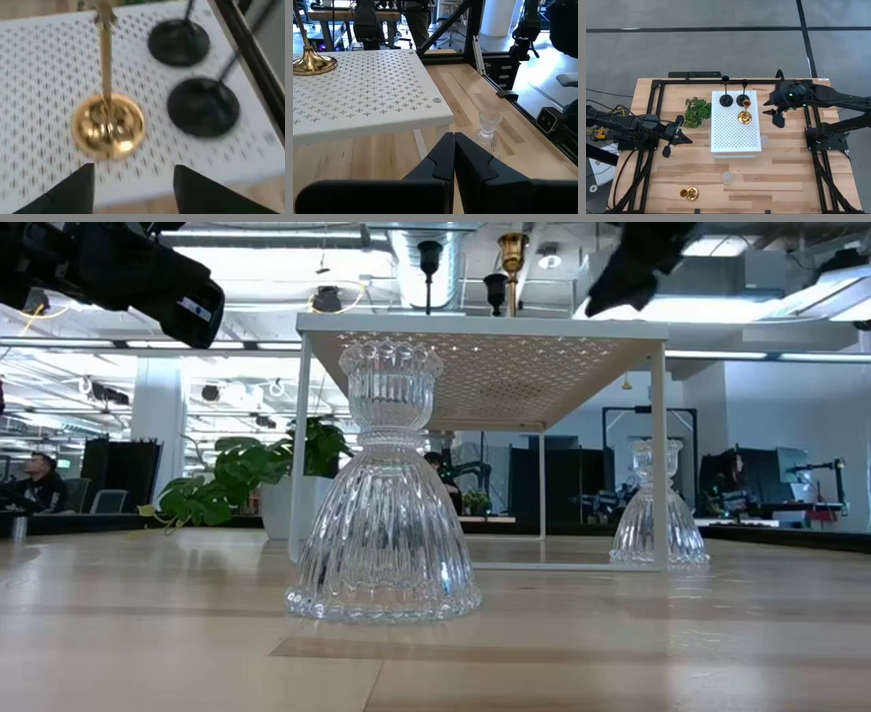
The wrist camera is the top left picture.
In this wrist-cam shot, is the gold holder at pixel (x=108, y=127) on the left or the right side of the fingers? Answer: left
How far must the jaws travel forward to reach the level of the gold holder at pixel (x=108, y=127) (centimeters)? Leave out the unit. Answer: 9.3
